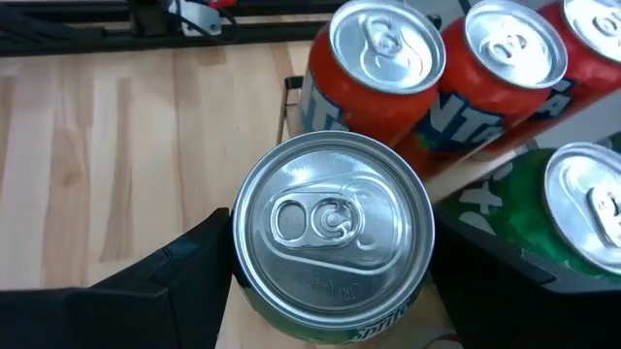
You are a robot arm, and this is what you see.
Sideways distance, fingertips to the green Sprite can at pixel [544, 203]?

Right by 81mm.

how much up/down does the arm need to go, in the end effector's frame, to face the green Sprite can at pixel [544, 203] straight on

Up by 2mm.

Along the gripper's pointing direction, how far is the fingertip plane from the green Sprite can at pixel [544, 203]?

About 13mm.

